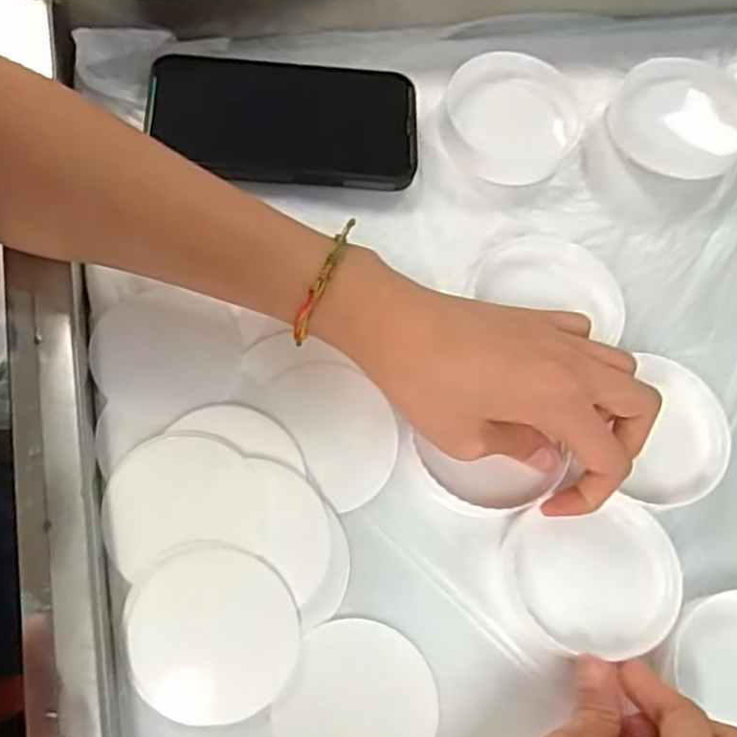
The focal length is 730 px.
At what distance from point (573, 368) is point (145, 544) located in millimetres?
201

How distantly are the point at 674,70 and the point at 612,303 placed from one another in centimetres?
17.0

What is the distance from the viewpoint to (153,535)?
30.7cm

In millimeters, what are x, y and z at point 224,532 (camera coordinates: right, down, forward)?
(-65, 73, 311)

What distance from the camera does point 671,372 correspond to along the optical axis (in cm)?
39.4

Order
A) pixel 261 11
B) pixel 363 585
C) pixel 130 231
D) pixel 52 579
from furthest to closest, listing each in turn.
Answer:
pixel 261 11 → pixel 363 585 → pixel 130 231 → pixel 52 579

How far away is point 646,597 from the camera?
34.8cm

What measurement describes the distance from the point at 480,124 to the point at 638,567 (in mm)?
252

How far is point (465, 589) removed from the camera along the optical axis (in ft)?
1.128

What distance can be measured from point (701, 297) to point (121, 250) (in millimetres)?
311

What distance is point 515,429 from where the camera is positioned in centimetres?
35.3

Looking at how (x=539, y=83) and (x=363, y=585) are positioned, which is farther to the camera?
(x=539, y=83)

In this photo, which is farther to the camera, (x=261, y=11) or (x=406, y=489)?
(x=261, y=11)

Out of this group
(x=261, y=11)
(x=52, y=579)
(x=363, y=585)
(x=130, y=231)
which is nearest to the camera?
(x=52, y=579)

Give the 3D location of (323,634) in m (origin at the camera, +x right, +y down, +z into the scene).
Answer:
(-0.021, 0.119, 0.315)

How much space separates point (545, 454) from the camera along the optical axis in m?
0.361

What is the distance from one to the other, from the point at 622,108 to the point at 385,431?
25.9 cm

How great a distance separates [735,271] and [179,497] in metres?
0.331

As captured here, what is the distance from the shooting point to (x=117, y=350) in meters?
0.345

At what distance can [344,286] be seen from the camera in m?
0.319

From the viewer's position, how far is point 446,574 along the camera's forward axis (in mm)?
345

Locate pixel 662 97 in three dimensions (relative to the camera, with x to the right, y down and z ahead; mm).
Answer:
(169, -157, 482)

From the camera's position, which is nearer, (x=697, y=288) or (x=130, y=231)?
(x=130, y=231)
